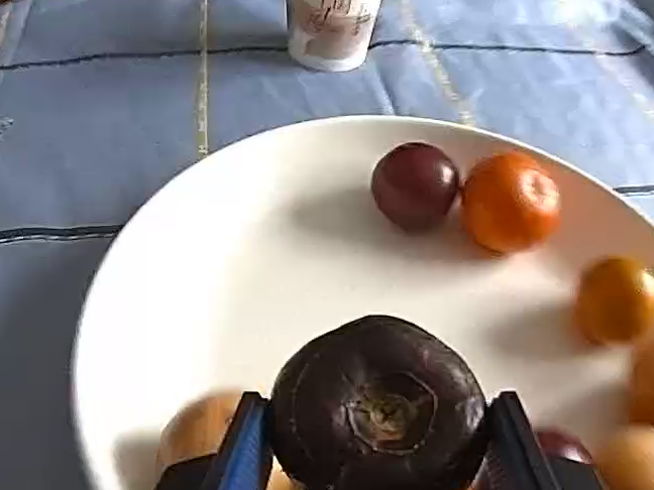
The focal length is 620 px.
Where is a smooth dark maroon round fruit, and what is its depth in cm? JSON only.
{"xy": [417, 181], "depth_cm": 27.0}
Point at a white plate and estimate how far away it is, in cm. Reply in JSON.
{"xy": [265, 245], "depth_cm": 26.5}
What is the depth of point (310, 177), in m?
0.285
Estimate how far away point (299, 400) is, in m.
0.114
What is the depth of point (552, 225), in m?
0.273
